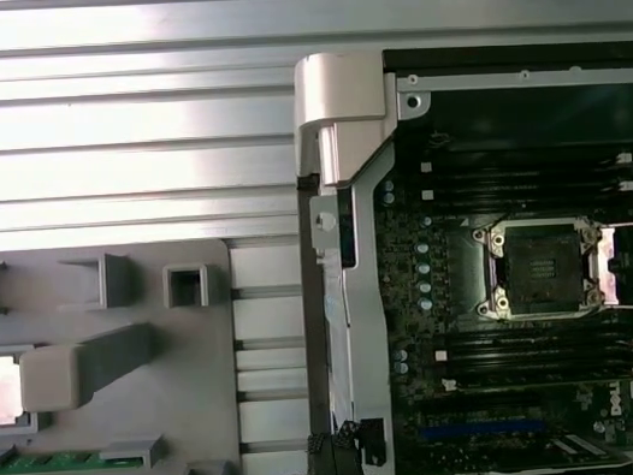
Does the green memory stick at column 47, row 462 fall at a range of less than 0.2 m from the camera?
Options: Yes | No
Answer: No
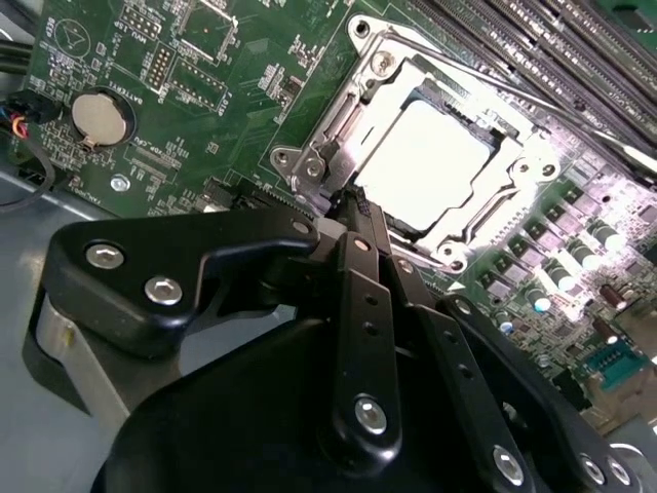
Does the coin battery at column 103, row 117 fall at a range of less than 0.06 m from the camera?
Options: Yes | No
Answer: No
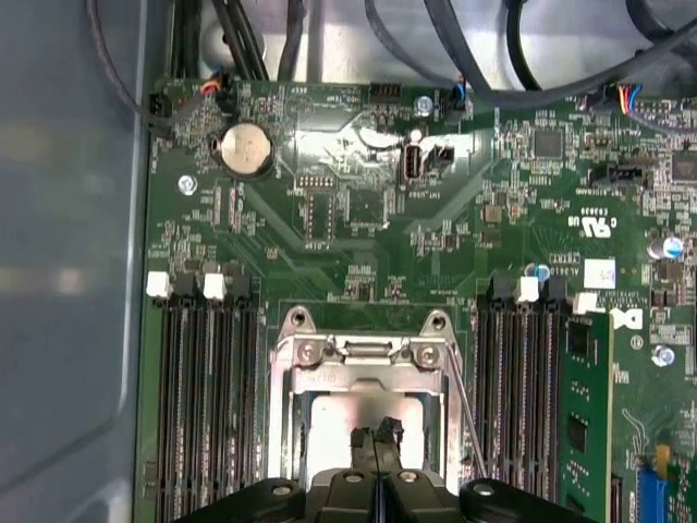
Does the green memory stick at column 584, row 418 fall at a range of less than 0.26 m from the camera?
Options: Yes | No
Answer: Yes
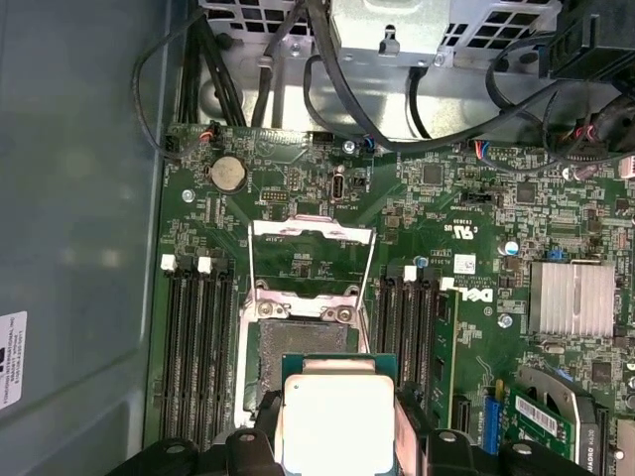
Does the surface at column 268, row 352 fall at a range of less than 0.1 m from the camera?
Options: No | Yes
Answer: No
